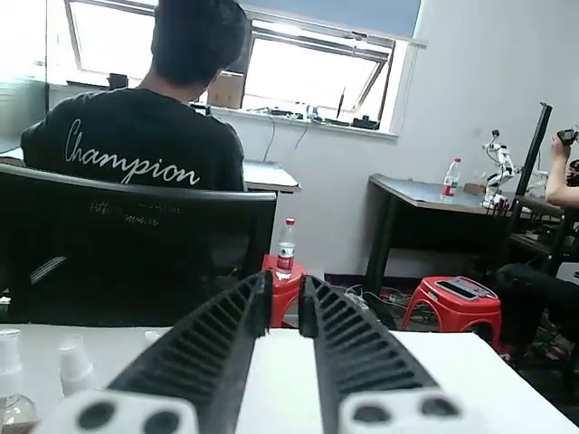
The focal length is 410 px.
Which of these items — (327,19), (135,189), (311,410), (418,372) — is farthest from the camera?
(327,19)

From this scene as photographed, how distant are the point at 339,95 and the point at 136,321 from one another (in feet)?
5.143

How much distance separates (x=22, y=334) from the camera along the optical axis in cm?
50.4

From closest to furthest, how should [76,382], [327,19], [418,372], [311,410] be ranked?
[418,372] < [76,382] < [311,410] < [327,19]

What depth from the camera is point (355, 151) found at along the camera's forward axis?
2003 millimetres

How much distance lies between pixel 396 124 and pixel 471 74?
1.440 ft

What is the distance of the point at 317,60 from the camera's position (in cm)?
193.6

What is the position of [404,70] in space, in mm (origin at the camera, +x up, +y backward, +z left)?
(692, -1935, -507)

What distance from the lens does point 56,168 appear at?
78.6 centimetres

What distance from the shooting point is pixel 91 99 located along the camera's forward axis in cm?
80.5

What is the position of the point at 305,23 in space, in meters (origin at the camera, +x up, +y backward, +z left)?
(0.868, -1.836, -0.034)

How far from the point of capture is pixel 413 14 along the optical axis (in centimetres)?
187.0

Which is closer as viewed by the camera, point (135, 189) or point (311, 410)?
point (311, 410)

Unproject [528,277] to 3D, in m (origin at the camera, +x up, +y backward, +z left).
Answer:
(-0.215, -1.470, -0.829)

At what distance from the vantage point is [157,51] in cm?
79.1

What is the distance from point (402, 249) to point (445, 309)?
63.1 centimetres

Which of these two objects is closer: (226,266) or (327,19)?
(226,266)

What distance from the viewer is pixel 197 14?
0.748 m

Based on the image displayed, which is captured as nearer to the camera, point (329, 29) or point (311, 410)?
point (311, 410)

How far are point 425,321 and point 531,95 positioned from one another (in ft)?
4.319

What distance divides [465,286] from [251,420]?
133.6 cm

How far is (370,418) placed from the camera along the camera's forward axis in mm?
76

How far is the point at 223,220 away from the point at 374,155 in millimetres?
1496
